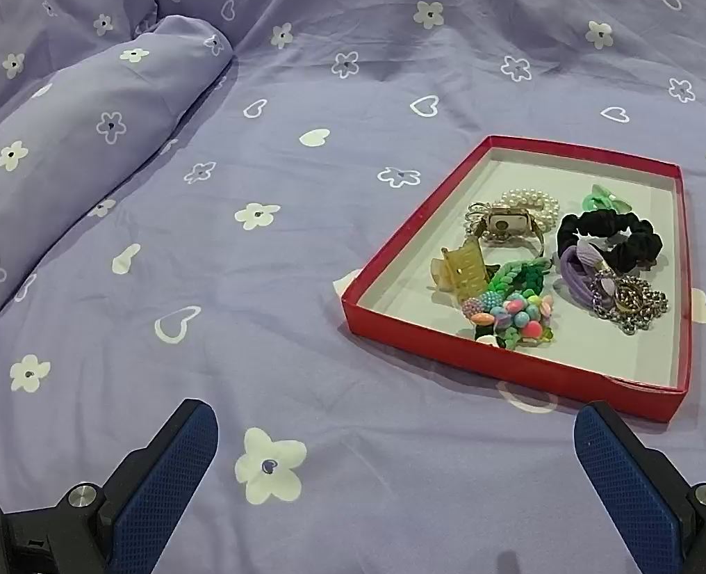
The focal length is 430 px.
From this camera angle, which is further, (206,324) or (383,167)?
(383,167)

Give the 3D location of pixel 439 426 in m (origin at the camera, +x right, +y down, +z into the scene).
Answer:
(0.044, 0.072, 0.211)

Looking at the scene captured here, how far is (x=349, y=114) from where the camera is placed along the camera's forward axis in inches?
20.19

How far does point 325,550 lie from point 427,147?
1.302 ft

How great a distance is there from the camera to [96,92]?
1.485ft

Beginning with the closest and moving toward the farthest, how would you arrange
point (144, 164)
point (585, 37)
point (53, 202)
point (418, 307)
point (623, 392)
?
1. point (623, 392)
2. point (418, 307)
3. point (53, 202)
4. point (585, 37)
5. point (144, 164)

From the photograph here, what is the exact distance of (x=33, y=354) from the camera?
29.5cm

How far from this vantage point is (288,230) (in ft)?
1.22

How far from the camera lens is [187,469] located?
0.308 ft

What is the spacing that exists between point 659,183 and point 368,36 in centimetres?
42.2

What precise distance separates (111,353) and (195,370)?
0.08 metres

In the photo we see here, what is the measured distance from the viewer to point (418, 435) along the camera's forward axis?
0.685 feet

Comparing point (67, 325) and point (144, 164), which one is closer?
point (67, 325)

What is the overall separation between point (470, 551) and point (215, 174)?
45.2 cm

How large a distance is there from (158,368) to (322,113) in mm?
391

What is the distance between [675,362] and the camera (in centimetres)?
19.9

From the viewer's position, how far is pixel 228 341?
276 mm

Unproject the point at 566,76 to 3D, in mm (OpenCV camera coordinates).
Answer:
(276, -279, 467)

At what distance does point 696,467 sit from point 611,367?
85 mm

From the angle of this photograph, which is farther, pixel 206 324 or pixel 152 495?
pixel 206 324

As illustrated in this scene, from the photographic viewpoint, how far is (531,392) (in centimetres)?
21.5

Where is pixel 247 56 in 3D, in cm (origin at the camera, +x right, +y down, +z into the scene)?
(-18.3, -38.0, 62.7)

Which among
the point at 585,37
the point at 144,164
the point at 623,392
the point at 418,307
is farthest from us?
the point at 144,164
